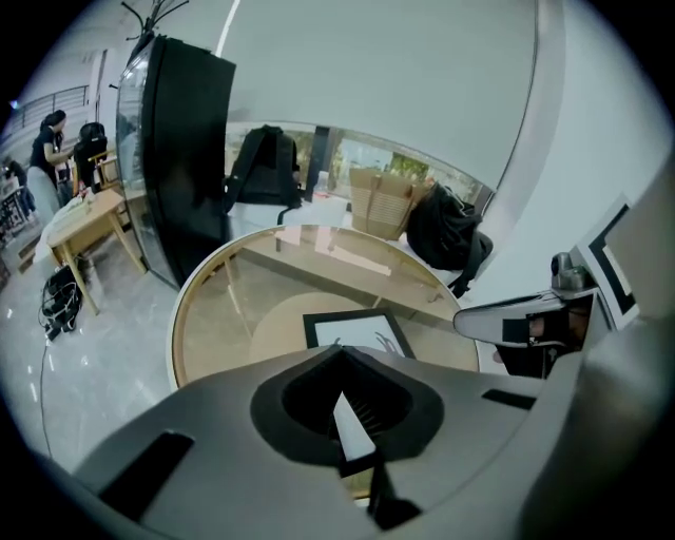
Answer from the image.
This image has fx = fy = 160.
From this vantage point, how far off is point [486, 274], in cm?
62.2 cm
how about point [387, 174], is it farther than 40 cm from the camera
yep
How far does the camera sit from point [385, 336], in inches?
8.9 in
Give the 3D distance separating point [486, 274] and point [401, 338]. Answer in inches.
29.6 in
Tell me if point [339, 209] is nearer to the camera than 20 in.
nope
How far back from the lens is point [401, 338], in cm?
23.0 cm
